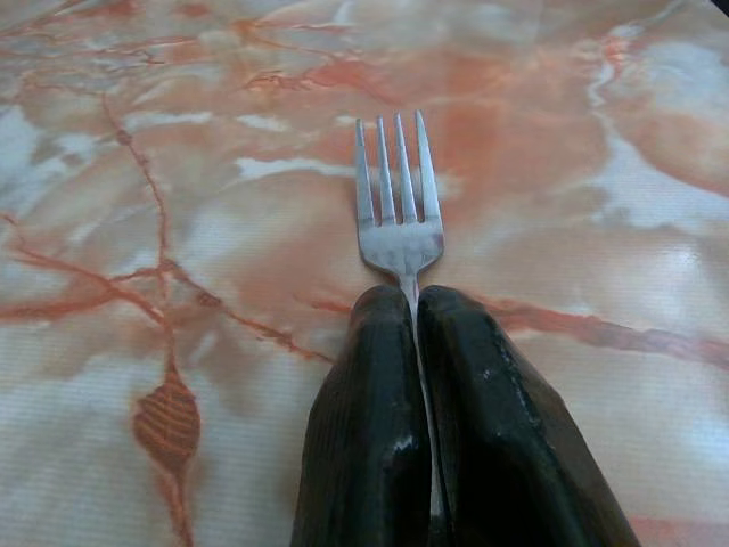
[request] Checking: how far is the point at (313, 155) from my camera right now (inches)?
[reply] Around 6.3 inches.
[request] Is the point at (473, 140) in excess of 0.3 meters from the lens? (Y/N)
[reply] N.
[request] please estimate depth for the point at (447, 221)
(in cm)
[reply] Around 13.1 centimeters.
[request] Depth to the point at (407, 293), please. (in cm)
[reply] Around 11.7 centimeters.
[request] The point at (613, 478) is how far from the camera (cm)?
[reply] Around 8.4 centimeters.
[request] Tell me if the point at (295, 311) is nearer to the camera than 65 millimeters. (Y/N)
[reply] N.
